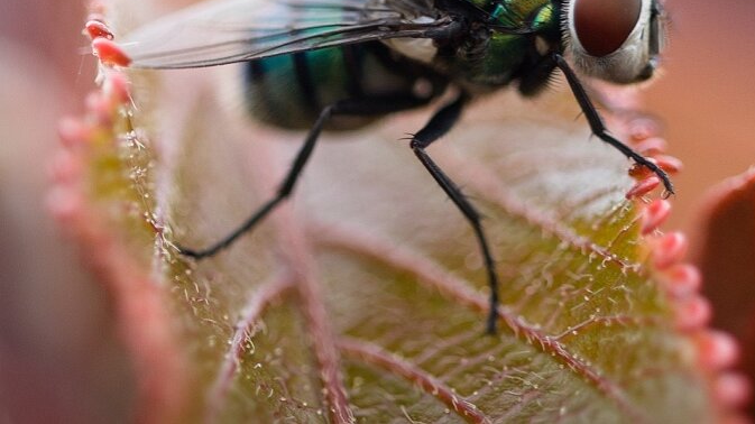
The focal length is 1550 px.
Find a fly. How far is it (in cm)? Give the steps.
Location: (421, 39)
Opposite edges: (125, 62), (663, 12)
Apparent span = √((663 − 125)² + (62 − 12)²) = 540 px
Physical span ≈ 1.0 cm
Distance = focal length × physical span / apparent span = 1550 × 1.0 / 540 = 2.9 cm
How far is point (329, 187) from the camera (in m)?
0.031
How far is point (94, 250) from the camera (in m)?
0.022
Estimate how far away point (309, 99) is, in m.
0.031
